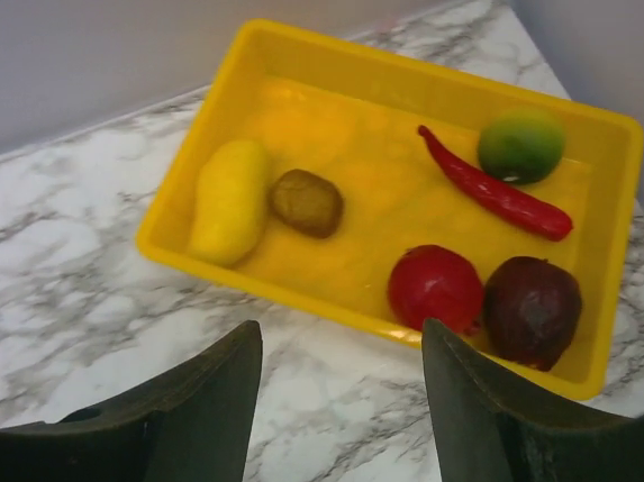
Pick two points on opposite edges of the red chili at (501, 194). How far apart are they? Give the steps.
True size: about 14.1 cm
Edges: (430, 151), (567, 235)
Size in the image = sqrt((567 - 430)^2 + (235 - 151)^2) = 161 px
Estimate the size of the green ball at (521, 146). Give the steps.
True size: about 7.1 cm
Edges: (478, 146), (563, 146)
Size in the image = 563 - 478 = 85 px
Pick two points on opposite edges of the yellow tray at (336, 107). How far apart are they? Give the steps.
True size: about 36.9 cm
Edges: (192, 125), (621, 265)
Size in the image = sqrt((621 - 192)^2 + (265 - 125)^2) = 451 px
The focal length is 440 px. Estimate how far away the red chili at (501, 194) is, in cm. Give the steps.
Distance = focal length * true size / size in the image = 440 * 14.1 / 161 = 38.5 cm
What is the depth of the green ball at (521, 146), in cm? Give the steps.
Distance = focal length * true size / size in the image = 440 * 7.1 / 85 = 36.8 cm
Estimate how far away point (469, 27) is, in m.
0.486
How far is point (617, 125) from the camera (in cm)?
37.7
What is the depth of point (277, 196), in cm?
38.0
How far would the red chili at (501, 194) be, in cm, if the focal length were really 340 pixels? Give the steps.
Distance = focal length * true size / size in the image = 340 * 14.1 / 161 = 29.8 cm
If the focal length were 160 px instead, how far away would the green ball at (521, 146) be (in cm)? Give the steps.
Distance = focal length * true size / size in the image = 160 * 7.1 / 85 = 13.4 cm
